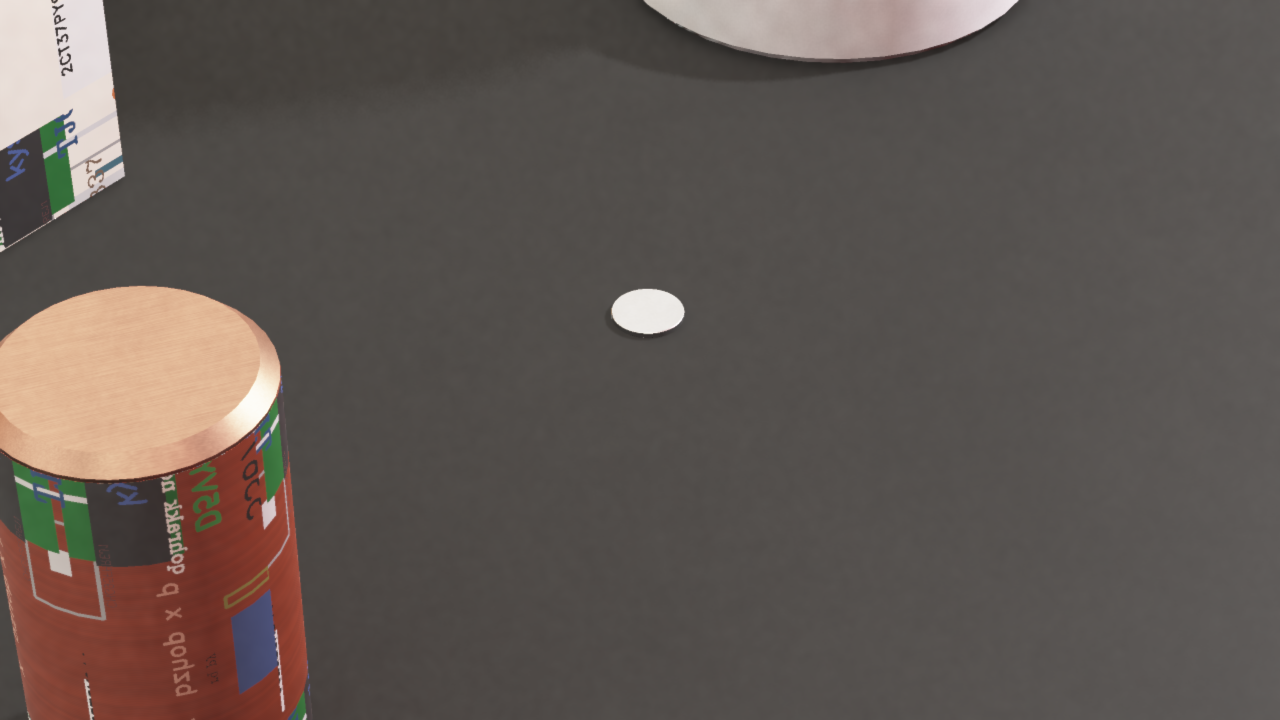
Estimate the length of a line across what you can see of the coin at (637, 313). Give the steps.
Actual span ≈ 2.1 cm
Opposite edges: (611, 313), (683, 313)
Span in pixels = 683 - 611 = 72 px
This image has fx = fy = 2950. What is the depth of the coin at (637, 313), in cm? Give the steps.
Depth = focal length · actual span / span in pixels = 2950 · 2.1 / 72 = 86.0 cm
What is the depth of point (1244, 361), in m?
0.84
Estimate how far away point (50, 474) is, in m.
0.62
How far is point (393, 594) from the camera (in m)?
0.76
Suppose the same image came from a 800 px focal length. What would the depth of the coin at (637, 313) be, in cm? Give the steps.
Depth = focal length · actual span / span in pixels = 800 · 2.1 / 72 = 23.3 cm
